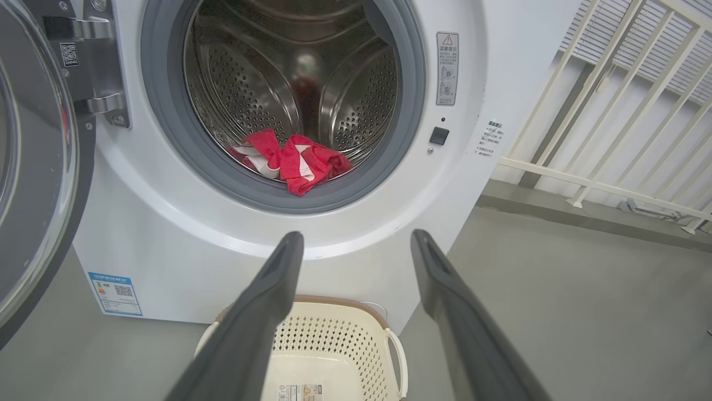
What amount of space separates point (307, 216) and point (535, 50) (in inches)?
13.70

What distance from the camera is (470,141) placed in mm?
341

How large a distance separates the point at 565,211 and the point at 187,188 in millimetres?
1461

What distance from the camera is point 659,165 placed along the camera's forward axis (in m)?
1.238

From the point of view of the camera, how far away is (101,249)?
369mm

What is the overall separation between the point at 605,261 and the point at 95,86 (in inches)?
58.60

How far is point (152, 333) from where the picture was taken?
466 millimetres

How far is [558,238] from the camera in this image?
1091 mm

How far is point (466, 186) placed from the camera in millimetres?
374

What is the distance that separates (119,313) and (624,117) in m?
1.794

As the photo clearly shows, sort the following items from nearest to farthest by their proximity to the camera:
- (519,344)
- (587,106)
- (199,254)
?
1. (199,254)
2. (519,344)
3. (587,106)

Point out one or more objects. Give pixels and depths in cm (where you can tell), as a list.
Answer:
- steel drum [250, 83]
- metal hinge [94, 60]: 24.3 cm

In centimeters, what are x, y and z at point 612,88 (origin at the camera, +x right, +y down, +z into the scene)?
(106.9, -44.8, 107.9)

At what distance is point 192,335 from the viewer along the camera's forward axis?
482 mm

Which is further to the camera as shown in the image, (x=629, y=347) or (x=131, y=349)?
(x=629, y=347)

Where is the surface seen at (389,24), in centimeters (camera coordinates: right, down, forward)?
(3.5, -17.7, 27.8)

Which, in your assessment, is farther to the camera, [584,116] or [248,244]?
[584,116]

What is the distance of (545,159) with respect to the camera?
1245 mm
